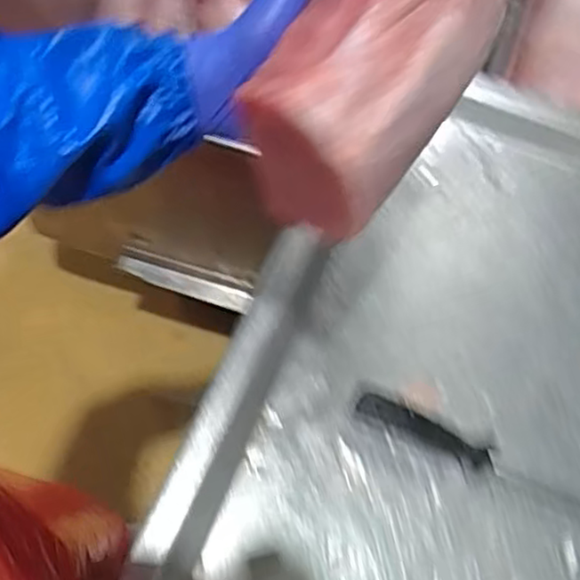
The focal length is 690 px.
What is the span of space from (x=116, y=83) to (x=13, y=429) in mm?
1138

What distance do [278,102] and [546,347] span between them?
1.318 feet

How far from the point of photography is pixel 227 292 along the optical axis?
123.3 centimetres

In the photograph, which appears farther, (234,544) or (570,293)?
(570,293)

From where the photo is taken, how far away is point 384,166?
1.251 ft

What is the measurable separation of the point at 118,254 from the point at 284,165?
2.929 feet

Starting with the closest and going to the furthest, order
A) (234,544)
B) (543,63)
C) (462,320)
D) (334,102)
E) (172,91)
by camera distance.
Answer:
(334,102) < (172,91) < (234,544) < (462,320) < (543,63)

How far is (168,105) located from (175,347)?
1.076 metres

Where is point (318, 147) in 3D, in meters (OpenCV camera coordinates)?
(0.012, -0.068, 0.345)

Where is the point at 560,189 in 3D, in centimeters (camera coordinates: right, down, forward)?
(25.7, -9.2, 70.2)

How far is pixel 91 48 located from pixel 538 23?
74.6cm

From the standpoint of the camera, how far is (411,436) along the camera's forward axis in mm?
578

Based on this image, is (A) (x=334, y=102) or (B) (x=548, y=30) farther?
(B) (x=548, y=30)

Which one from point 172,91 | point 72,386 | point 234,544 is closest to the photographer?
point 172,91

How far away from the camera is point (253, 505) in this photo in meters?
0.552

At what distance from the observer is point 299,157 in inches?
14.36

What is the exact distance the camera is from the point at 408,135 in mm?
393

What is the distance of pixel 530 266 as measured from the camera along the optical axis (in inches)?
26.43

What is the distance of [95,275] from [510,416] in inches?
42.31

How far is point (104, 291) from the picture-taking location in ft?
4.875

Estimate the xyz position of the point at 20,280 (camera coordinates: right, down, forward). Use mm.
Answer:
(-586, -19, 1457)

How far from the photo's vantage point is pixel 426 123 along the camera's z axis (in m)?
0.405

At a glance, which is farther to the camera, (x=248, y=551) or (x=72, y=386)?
(x=72, y=386)
